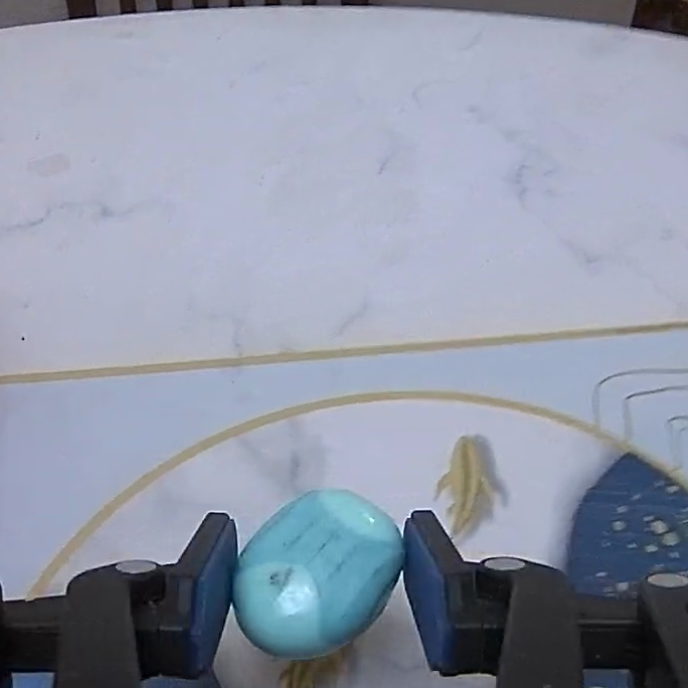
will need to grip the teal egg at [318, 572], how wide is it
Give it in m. About 0.039 m
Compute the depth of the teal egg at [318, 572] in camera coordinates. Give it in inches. About 5.7 in
